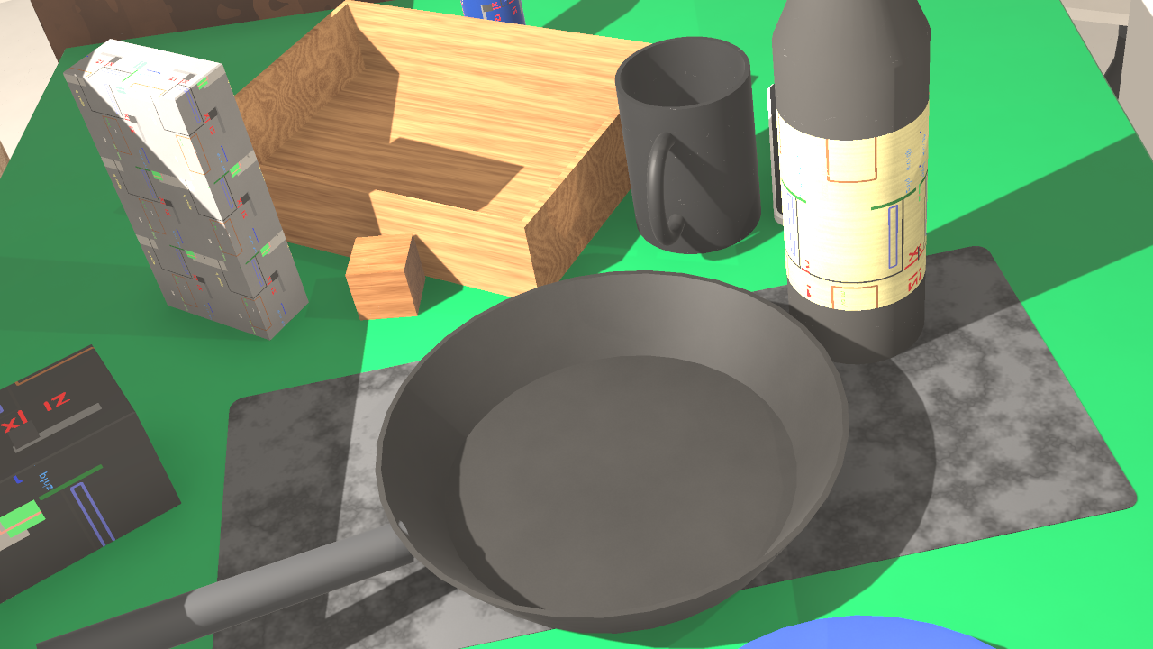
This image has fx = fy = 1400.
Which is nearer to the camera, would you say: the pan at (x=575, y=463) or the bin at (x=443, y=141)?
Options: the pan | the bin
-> the pan
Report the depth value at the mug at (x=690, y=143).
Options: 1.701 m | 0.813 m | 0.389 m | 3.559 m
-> 0.813 m
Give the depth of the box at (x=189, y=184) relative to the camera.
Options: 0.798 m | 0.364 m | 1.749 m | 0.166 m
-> 0.798 m
